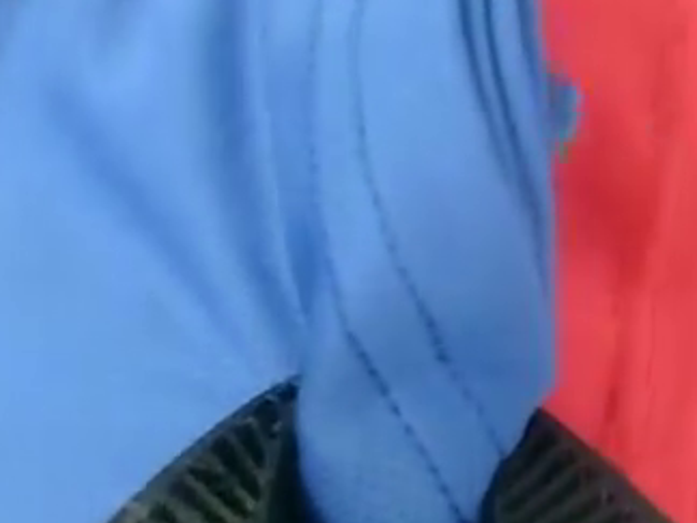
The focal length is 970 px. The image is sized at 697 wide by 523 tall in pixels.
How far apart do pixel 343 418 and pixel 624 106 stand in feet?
0.287

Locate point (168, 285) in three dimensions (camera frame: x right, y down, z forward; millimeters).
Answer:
(-29, 4, 164)

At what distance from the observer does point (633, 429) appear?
0.553 feet

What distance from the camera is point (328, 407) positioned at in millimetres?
121

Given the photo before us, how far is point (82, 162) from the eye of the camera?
0.548 feet

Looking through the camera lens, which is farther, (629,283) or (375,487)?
(629,283)

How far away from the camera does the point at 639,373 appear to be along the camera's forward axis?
6.67 inches

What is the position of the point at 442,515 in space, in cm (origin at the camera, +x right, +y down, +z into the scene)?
(1.1, 3.1, 11.9)

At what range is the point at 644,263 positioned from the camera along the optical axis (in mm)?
171

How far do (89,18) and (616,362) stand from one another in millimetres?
106

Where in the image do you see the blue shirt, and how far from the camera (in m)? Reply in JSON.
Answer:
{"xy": [112, 220], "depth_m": 0.166}

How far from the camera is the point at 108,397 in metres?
0.166

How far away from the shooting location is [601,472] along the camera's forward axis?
0.109m

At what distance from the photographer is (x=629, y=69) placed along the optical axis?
0.175 m

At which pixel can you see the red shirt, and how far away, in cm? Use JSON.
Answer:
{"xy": [672, 242], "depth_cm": 17.1}

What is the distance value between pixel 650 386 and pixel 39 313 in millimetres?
105

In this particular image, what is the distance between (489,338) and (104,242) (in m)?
0.076

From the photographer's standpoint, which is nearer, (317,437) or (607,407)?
(317,437)
